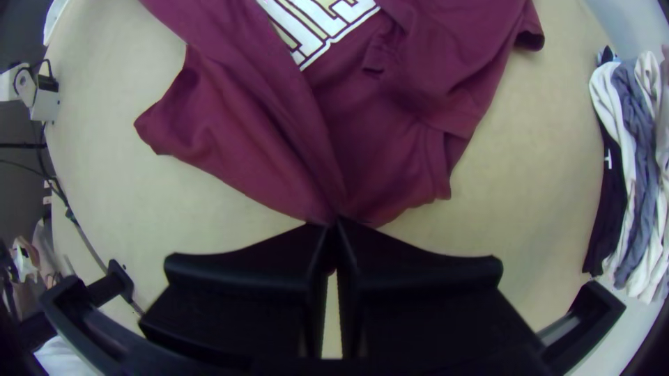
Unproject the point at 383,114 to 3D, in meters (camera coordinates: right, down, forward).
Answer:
(0.034, -0.031, 0.163)

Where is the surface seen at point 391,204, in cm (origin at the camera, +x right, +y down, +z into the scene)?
(3.5, 2.8, 14.4)

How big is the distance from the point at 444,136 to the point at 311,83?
0.335ft

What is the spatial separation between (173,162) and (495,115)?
10.67 inches

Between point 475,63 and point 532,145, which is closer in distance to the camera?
point 475,63

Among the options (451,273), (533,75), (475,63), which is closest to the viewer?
(451,273)

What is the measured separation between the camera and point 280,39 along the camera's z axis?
160mm

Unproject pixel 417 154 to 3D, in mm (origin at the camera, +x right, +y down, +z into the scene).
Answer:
(56, -3, 156)

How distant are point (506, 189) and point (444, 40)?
0.433 ft

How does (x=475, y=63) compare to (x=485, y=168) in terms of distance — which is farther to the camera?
(x=485, y=168)

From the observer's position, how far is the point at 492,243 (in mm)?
165

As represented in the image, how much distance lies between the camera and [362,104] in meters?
0.164

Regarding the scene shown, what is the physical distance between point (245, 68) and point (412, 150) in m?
0.126

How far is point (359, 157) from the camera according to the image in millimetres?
164

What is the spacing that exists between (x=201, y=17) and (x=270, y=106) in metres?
0.110

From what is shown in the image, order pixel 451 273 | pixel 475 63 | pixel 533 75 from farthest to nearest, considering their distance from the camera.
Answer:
pixel 533 75, pixel 475 63, pixel 451 273

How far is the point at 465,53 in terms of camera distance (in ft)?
0.428

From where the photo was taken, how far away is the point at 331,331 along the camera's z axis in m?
0.170

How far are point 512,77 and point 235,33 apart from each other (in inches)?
9.23

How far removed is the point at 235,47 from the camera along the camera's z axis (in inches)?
5.84

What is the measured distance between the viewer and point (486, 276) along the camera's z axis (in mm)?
38

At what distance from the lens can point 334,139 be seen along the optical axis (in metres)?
0.164
